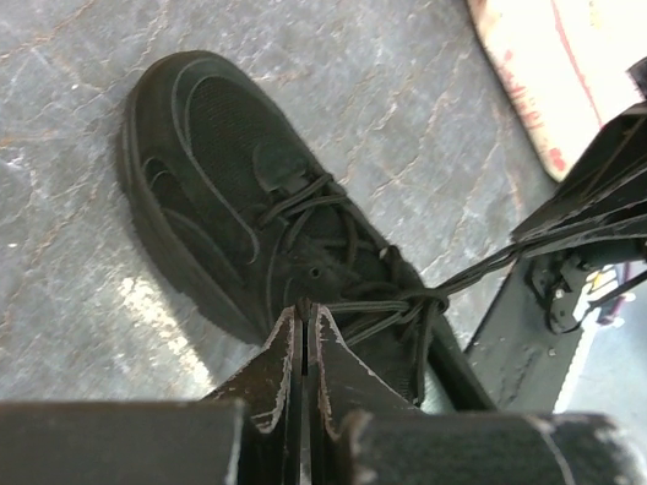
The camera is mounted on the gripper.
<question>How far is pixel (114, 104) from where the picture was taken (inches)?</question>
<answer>9.9 inches.</answer>
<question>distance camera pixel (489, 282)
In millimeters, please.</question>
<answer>Roughly 411 millimeters.</answer>
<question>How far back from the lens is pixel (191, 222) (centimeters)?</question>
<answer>21.6 centimeters.</answer>
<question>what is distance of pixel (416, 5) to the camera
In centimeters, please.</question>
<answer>42.2 centimeters, roughly.</answer>
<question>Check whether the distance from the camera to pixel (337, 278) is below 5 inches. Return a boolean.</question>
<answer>false</answer>
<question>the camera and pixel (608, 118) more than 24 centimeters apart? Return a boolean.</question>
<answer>true</answer>
